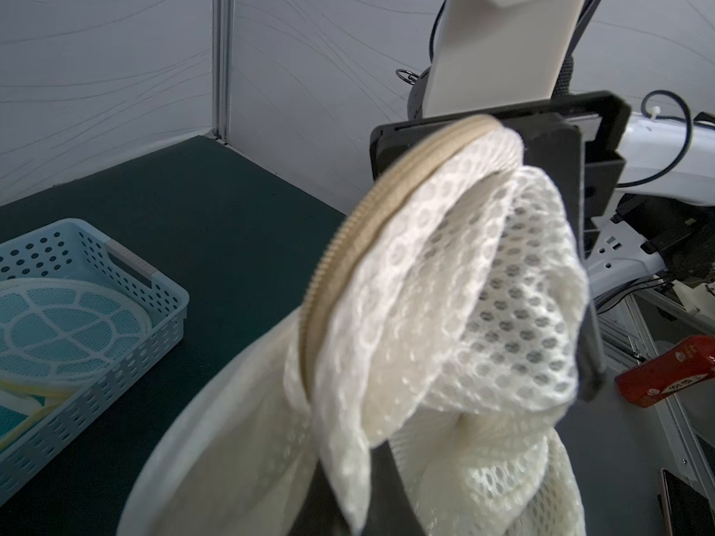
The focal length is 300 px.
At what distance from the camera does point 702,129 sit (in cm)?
24.8

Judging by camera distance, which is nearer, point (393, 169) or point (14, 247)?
point (393, 169)

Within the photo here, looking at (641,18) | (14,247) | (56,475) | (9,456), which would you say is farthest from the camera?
(641,18)

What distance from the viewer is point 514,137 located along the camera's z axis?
79 mm

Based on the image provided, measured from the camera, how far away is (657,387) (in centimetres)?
60.3

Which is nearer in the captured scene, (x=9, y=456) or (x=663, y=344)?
(x=9, y=456)

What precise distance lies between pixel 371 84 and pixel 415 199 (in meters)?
0.66

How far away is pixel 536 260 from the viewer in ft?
0.25

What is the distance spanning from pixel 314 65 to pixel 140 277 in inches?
20.99

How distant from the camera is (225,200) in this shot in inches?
25.34

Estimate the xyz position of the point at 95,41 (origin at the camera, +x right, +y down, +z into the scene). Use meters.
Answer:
(-0.438, -0.355, 0.490)

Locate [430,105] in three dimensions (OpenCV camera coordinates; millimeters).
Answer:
(29, -60, 117)

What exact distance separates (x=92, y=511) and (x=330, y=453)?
1.299ft

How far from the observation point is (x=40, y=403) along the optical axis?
290 mm

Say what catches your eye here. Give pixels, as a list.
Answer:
- tan zipper tape (332, 287)

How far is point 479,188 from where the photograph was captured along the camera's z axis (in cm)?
7.6

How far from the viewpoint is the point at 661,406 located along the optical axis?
66.8 centimetres

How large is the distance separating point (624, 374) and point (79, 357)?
3.137 feet
